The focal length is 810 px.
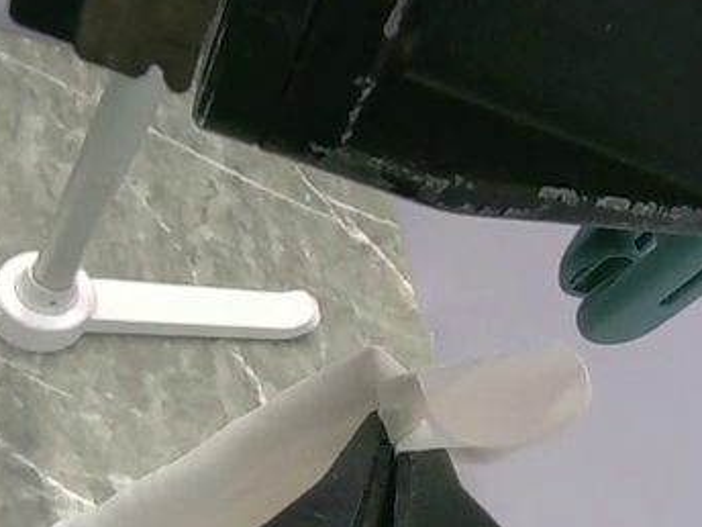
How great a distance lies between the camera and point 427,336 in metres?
0.67

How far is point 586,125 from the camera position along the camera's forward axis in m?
0.07

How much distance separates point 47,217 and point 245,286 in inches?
5.59

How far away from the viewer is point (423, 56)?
6.5cm

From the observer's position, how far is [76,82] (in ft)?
2.10

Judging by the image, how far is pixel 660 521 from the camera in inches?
18.04

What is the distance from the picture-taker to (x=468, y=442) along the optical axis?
134 millimetres

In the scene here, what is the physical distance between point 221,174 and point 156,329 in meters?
0.17

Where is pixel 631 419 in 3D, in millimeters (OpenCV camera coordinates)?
(178, 99, 489)

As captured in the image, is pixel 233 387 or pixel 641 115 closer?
pixel 641 115

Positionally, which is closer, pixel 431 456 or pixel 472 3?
pixel 472 3

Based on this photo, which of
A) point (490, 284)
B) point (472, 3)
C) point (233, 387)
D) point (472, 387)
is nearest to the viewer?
point (472, 3)

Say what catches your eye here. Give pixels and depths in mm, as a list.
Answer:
- white underwear [249,468]: 171 mm

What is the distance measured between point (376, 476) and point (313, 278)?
1.776 feet

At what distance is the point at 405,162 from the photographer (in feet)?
0.21

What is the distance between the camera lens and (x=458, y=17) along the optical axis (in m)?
0.06

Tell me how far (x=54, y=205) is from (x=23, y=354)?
117mm

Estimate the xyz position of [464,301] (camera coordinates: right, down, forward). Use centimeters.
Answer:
(9.2, 3.1, 64.6)
